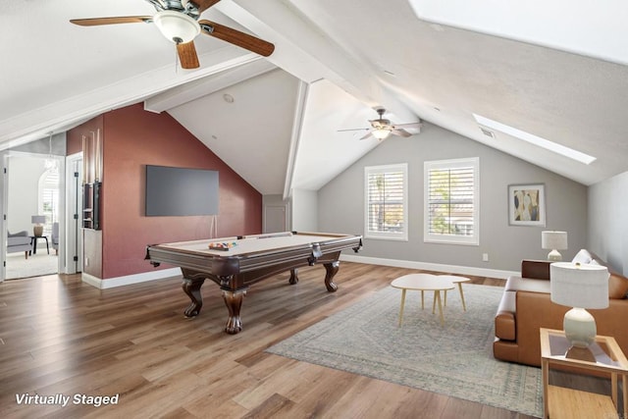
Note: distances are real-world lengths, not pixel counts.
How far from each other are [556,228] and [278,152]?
4791 millimetres

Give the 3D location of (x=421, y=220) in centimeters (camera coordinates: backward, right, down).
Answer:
(-645, 212, 21)

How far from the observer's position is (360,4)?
1.78 metres

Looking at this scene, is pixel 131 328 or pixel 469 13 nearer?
pixel 469 13

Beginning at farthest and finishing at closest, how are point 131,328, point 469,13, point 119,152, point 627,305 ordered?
point 119,152 → point 131,328 → point 627,305 → point 469,13

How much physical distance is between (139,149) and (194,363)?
413 cm

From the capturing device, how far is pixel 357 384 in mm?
2301

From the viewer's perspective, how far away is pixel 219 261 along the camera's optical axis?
9.54 ft

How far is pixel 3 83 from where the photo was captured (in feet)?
8.90

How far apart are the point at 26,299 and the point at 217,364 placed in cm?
358

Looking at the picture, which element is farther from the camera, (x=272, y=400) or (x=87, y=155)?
(x=87, y=155)

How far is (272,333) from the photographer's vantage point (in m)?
3.24

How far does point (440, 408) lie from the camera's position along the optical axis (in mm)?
2008

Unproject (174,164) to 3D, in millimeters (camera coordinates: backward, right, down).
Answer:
(-5949, -2547, -822)

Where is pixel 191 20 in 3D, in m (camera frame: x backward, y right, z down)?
(-2.07, -0.77, -1.20)

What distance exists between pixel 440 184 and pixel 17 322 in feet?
21.3

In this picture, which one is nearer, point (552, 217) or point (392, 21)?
point (392, 21)

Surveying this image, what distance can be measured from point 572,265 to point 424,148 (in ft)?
15.2

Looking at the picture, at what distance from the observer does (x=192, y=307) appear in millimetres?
3701

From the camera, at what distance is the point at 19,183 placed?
942 cm

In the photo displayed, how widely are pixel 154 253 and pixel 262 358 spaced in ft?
5.81

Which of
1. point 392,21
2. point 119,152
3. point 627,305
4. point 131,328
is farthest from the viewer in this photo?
point 119,152

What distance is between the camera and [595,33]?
3.96ft
